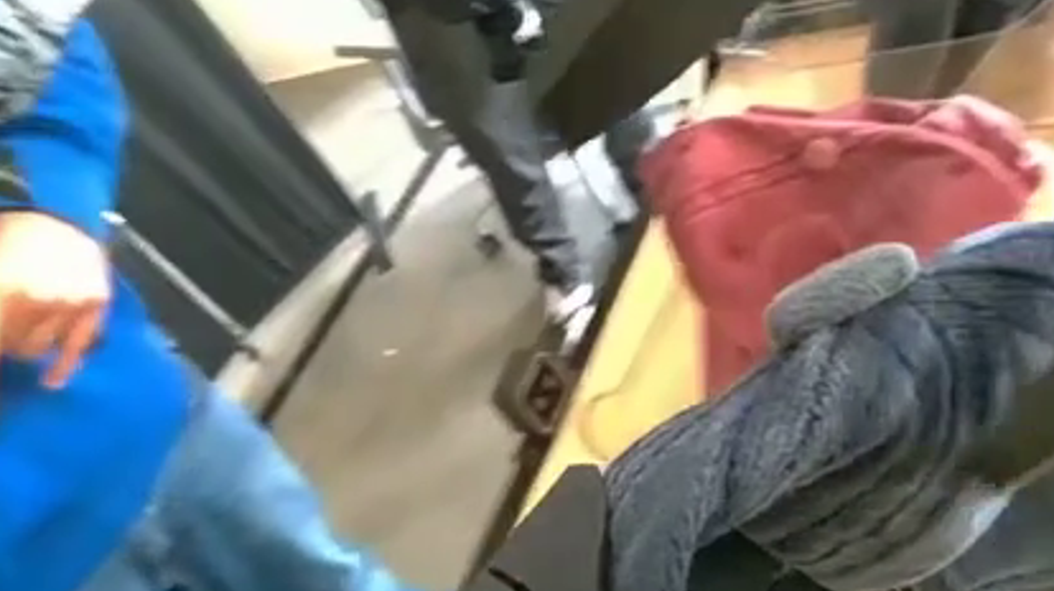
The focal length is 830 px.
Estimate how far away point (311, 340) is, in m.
2.377
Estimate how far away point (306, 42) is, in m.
3.384
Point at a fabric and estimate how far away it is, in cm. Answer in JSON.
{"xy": [785, 187], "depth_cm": 43.1}
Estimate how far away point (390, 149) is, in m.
2.911
